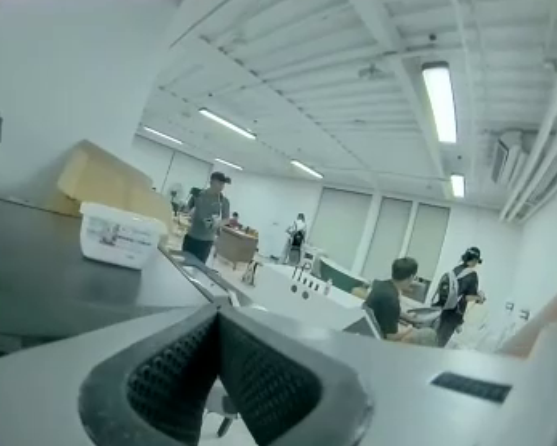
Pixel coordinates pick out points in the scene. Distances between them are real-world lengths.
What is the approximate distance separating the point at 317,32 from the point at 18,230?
234.8cm

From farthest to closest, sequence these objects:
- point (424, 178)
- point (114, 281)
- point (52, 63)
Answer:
point (424, 178) → point (52, 63) → point (114, 281)

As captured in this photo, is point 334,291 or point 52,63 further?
point 334,291

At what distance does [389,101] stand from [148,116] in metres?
4.438

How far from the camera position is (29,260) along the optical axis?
24.1 centimetres

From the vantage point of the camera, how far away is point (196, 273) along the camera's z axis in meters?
1.455

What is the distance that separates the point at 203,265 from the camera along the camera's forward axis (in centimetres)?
162.6

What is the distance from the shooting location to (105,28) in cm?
95.4

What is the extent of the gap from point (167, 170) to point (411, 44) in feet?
17.957

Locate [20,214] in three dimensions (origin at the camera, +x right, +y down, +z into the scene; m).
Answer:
(-0.579, 0.000, 0.355)

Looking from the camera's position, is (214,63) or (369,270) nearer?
(214,63)

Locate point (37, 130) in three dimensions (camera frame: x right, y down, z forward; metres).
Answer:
(-1.348, -0.508, 0.875)

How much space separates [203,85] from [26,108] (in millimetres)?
2714

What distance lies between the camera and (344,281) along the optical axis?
5291 mm

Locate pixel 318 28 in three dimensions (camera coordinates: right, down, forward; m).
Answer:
(0.423, -1.582, 1.682)

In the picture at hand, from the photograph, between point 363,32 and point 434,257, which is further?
point 434,257

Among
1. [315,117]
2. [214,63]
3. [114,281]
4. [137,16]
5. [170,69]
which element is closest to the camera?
[114,281]

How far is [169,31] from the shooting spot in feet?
4.424

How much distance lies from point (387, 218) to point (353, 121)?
277.7 cm

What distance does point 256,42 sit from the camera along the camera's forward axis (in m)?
2.009

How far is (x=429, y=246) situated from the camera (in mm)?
5085

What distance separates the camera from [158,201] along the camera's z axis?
1054 millimetres

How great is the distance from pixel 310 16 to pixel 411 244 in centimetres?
490.8
